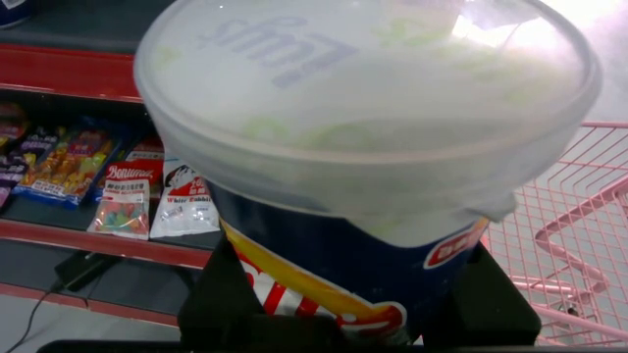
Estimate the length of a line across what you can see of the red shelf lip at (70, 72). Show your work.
Real size ≈ 4.1 cm
Endpoints: (69, 94), (73, 50)
Size in the image = √((73 − 69)² + (94 − 50)²) = 44 px
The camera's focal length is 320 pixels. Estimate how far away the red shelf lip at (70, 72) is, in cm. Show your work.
Depth = focal length × real size ÷ size in the image = 320 × 4.1 ÷ 44 = 29.8 cm
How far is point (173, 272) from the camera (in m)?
0.988
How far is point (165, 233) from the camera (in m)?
0.620
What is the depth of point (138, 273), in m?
0.990
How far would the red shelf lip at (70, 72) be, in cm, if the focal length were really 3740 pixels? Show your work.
Depth = focal length × real size ÷ size in the image = 3740 × 4.1 ÷ 44 = 348.5 cm
